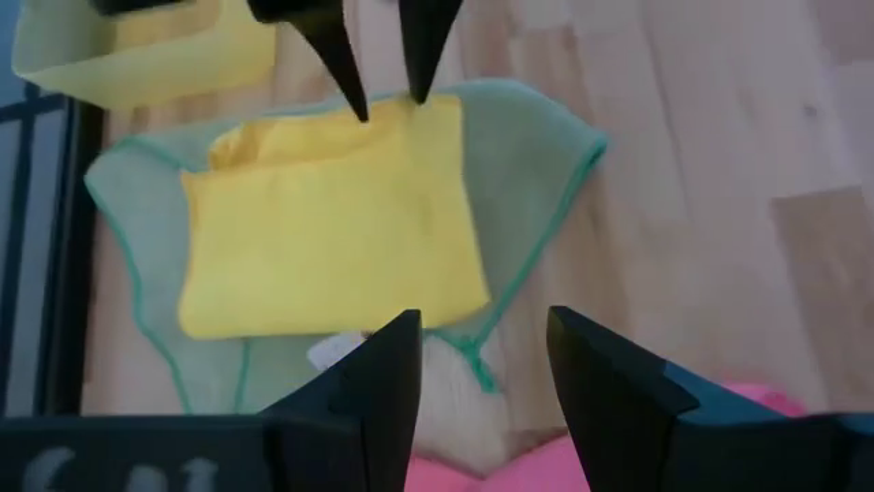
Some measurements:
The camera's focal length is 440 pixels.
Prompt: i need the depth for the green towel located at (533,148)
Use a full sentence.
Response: Along the camera's viewing axis, the green towel located at (533,148) is 28.0 cm out.

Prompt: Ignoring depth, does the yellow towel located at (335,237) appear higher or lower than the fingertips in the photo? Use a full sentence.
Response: The yellow towel located at (335,237) is higher in the photo.

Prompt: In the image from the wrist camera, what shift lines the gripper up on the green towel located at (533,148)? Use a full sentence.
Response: To face the green towel located at (533,148) head-on, the hand should translate 4.7 cm right and 2.1 cm up.

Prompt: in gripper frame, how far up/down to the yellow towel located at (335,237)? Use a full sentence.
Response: The gripper's vertical error to the yellow towel located at (335,237), expressed in its own frame, is 2.9 cm down.

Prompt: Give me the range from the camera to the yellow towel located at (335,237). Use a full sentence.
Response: The distance between the lens and the yellow towel located at (335,237) is 27.1 cm.

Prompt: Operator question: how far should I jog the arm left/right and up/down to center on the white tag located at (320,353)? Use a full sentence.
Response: Relative to where the gripper currently aims, the white tag located at (320,353) lies 8.8 cm left and 10.3 cm down.

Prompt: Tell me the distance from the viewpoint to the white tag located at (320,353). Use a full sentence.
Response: From where the picture was taken, the white tag located at (320,353) is about 28.3 cm away.

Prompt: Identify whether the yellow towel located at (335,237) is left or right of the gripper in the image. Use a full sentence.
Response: For alignment with the yellow towel located at (335,237), the direction of travel is left.

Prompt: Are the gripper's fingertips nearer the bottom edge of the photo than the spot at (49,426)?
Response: No.

